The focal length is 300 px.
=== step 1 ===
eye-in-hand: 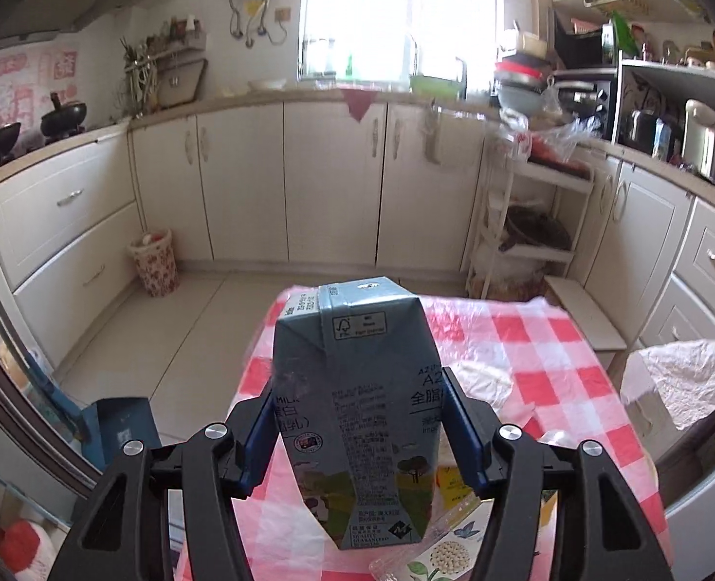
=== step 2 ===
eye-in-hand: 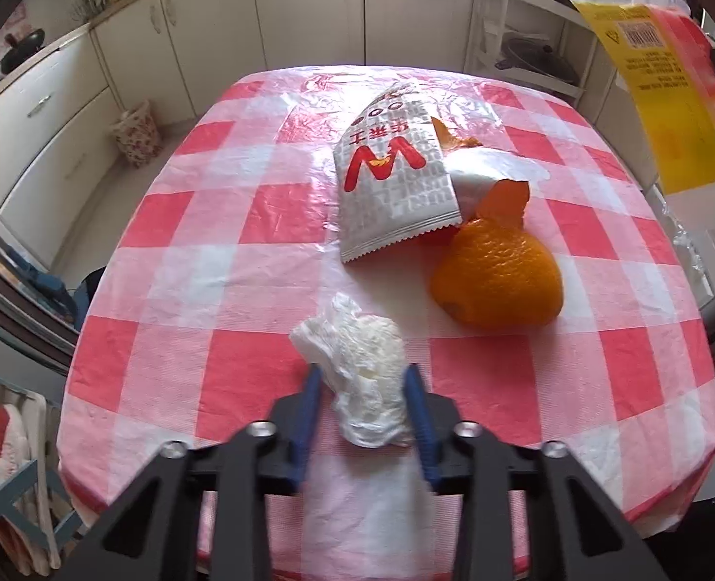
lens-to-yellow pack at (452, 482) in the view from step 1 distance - 19cm
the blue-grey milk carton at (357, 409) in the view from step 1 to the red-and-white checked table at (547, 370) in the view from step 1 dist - 36cm
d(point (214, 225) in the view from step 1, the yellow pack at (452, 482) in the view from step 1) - 129cm
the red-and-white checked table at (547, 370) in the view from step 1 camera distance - 34cm
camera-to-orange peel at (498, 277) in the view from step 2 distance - 12cm
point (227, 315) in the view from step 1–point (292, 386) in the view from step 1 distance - 109cm
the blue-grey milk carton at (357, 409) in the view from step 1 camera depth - 10cm
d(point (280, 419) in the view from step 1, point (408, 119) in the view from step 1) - 108cm
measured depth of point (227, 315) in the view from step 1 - 108cm
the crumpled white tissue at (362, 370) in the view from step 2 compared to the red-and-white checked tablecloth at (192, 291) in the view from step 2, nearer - the crumpled white tissue
